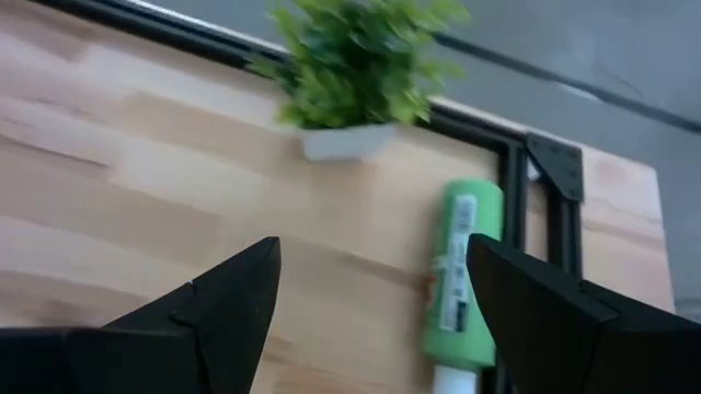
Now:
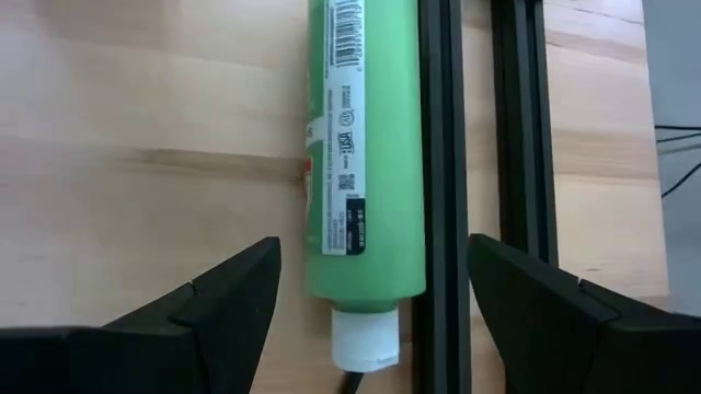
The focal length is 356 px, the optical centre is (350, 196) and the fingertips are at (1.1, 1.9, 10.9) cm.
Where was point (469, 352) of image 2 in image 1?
out of view
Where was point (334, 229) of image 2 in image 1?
[448, 316]
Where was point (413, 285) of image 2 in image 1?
[487, 357]
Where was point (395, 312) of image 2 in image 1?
[474, 375]
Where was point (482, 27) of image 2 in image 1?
[540, 212]
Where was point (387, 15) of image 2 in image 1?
[487, 210]
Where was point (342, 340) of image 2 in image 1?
[439, 383]
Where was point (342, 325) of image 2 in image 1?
[441, 373]
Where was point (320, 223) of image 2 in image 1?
[439, 312]
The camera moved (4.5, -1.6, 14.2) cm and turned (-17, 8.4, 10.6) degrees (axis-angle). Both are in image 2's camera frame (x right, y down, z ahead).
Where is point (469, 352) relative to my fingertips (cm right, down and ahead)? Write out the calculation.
Match in image 1: out of view, so can't triangulate
Depth by eye ≈ 17.2 cm
Right of the camera = (x − centre x) × depth / focal length = (469 − 350) × 17.2 / 356 = 5.7 cm
Down from the camera = (y − centre y) × depth / focal length = (352 − 196) × 17.2 / 356 = 7.5 cm
Offset = (right, down, depth) − fingertips = (5.7, 7.5, 17.2) − (1.1, 1.9, 10.9) = (4.6, 5.6, 6.3) cm
Between the fingers? no
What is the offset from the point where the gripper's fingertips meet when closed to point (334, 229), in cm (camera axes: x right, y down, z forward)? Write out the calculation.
Match in image 1: (448, 316)
Lens distortion: small
Without the rotation = (448, 316) rotated by (17, -8.4, -10.6) degrees = (400, 191)
Shift in x = 400 − 334 = 66 px
Pixels from centre = 400 − 350 = 50 px
Depth = (focal length × move right − pixels from centre × move ahead) / shift = (356 × 4.5 − 50 × 14.2) / 66 = (1602 − 710) / 66 = 892 / 66 = 13.5 cm
Right of the camera = (x − centre x) × depth / focal length = (334 − 350) × 13.5 / 356 = -0.6 cm
Down from the camera = (y − centre y) × depth / focal length = (229 − 196) × 13.5 / 356 = 1.3 cm
Offset = (right, down, depth) − fingertips = (-0.6, 1.3, 13.5) − (1.1, 1.9, 10.9) = (-1.7, -0.6, 2.6) cm
Between the fingers? no
